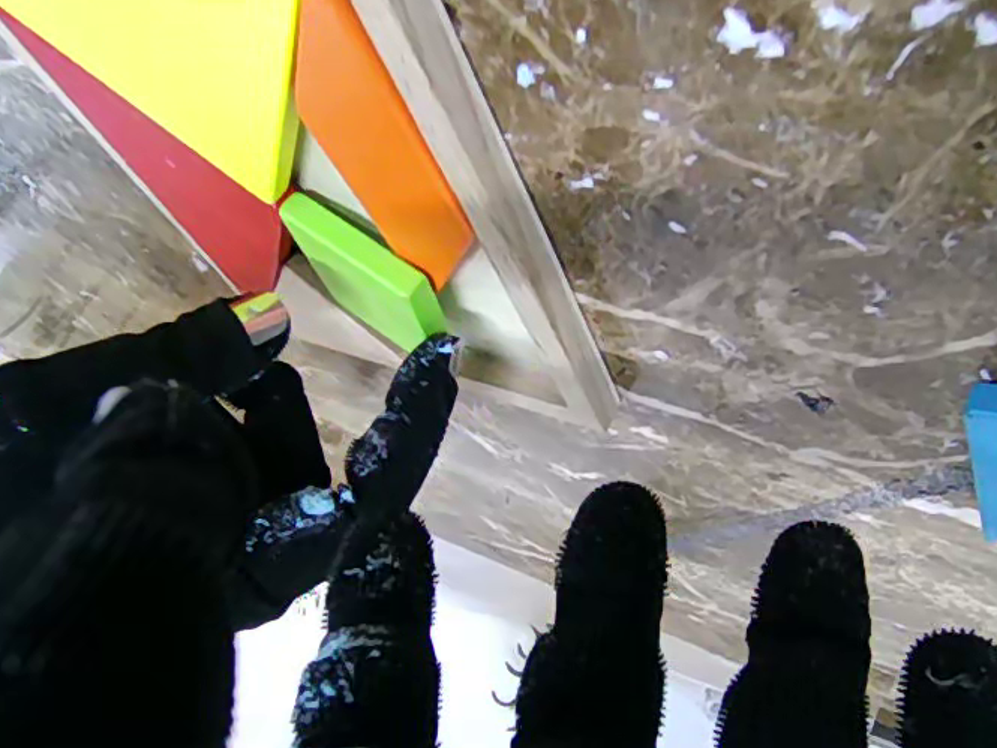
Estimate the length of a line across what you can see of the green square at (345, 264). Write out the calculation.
Real size: about 5.3 cm
Opposite edges: (282, 220), (439, 330)
Size in the image = sqrt((439 - 282)^2 + (330 - 220)^2) = 192 px
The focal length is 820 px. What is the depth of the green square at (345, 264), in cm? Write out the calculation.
Depth = focal length * real size / size in the image = 820 * 5.3 / 192 = 22.6 cm
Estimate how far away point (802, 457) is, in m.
0.223
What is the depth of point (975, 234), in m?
0.135
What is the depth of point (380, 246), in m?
0.221
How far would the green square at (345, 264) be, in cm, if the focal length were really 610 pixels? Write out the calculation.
Depth = focal length * real size / size in the image = 610 * 5.3 / 192 = 16.8 cm
